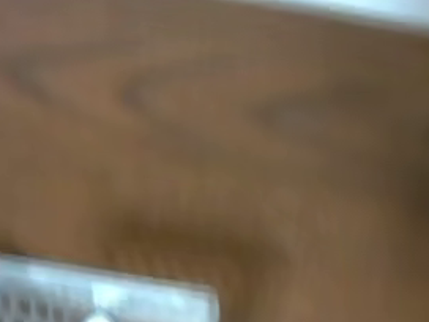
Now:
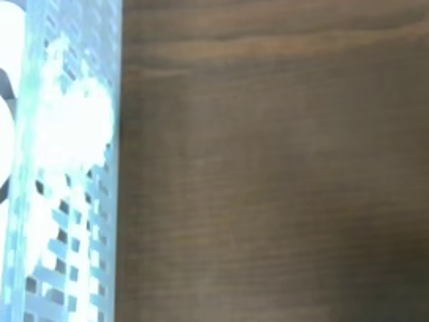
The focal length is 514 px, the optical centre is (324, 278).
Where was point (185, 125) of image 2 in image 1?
out of view
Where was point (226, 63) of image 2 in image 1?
out of view
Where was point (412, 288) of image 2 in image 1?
out of view
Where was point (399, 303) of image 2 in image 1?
out of view
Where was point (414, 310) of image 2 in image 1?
out of view
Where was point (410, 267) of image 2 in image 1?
out of view
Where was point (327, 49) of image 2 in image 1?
out of view
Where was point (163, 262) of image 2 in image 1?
out of view
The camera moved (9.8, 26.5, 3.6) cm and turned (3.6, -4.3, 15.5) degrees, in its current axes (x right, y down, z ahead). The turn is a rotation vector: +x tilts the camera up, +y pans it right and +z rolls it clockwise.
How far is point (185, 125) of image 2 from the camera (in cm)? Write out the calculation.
Same point in image 1: out of view, so can't triangulate
Estimated depth ≈ 29.2 cm
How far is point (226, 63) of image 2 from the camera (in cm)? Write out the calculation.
Same point in image 1: out of view, so can't triangulate
Estimated depth ≈ 30.1 cm
